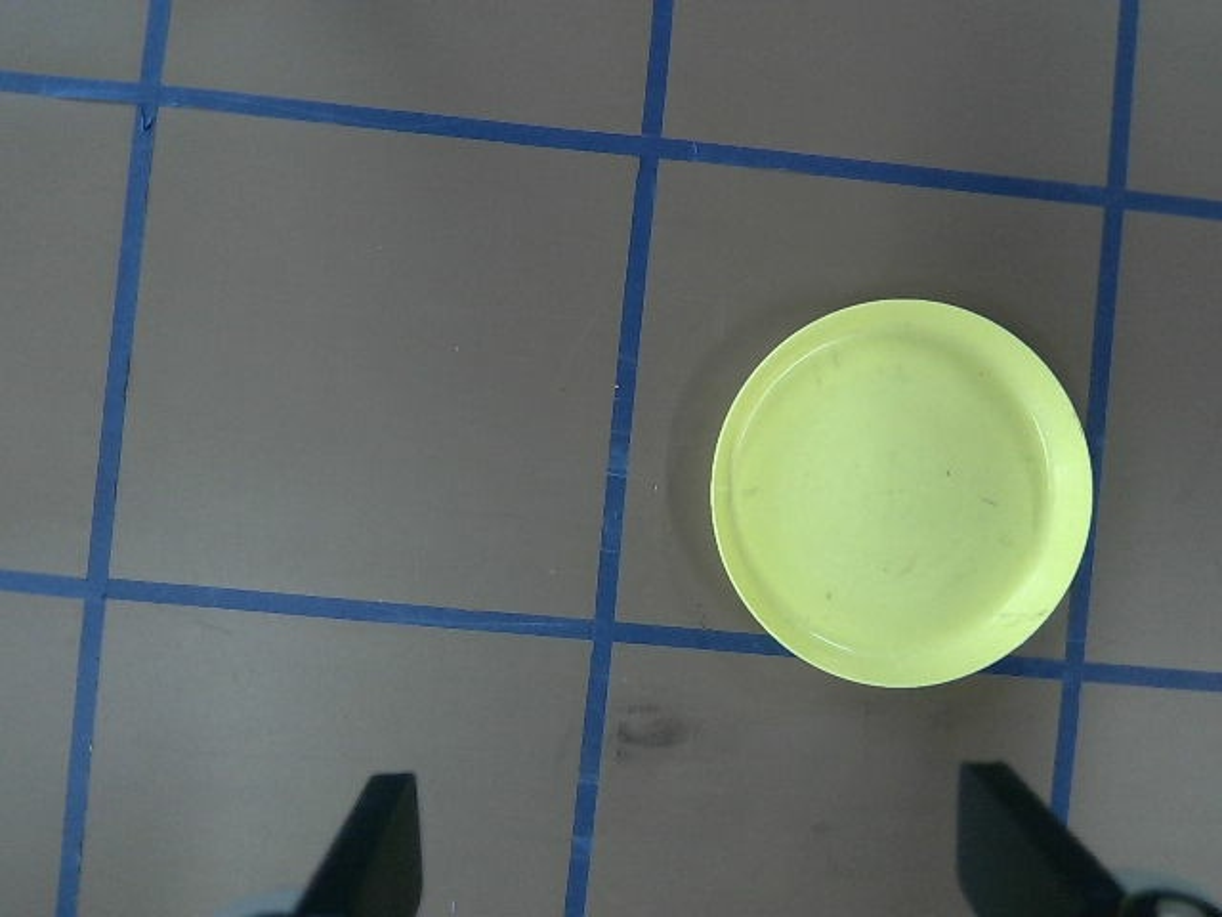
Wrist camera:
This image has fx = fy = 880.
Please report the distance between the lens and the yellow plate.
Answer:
17.0 inches.
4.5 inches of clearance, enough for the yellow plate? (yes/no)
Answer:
No.
